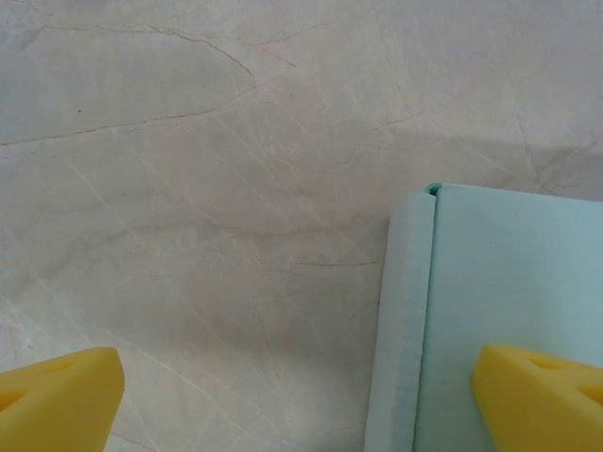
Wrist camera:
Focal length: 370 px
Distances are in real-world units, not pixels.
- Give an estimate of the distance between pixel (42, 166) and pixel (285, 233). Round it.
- 10 cm.
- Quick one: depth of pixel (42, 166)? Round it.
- 15 cm.
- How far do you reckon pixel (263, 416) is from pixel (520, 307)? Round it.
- 9 cm.
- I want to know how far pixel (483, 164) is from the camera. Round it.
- 14 cm.
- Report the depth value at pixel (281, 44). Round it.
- 15 cm.
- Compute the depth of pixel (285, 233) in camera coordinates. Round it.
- 14 cm.
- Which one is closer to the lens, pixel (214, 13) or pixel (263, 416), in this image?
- Pixel (263, 416).
